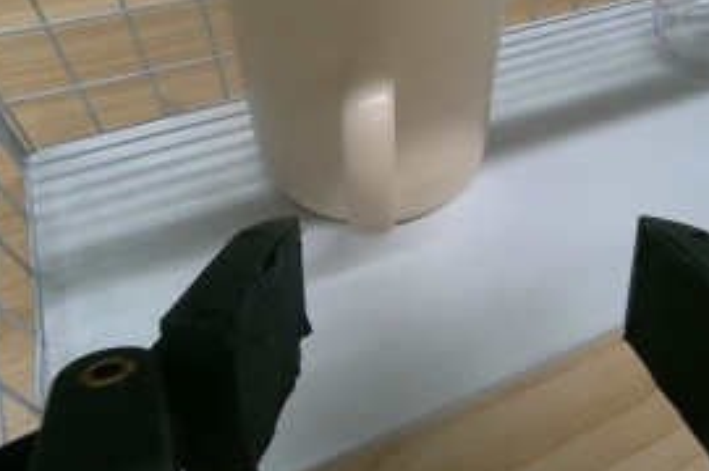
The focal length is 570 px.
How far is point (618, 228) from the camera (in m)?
0.203
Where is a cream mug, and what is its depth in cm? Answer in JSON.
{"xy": [364, 56], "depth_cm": 13.0}
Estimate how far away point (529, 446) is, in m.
0.171
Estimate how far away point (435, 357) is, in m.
0.171
